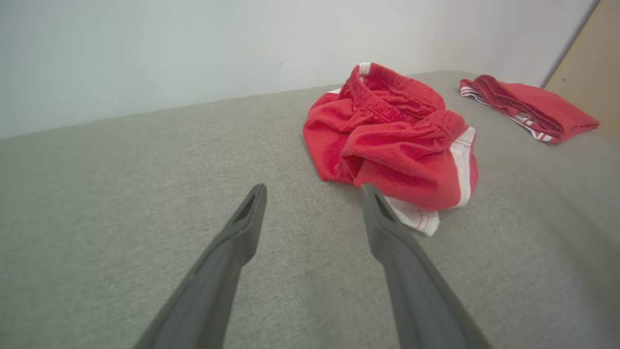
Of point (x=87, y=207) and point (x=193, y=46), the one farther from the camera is point (x=193, y=46).
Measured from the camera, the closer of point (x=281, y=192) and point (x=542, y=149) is point (x=281, y=192).
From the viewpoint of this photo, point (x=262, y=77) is 0.548 metres away.
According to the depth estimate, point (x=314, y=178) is 0.243 metres from the camera.
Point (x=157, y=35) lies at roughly 0.419 metres from the camera.
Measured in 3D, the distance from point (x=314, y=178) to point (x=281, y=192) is 0.039 metres.
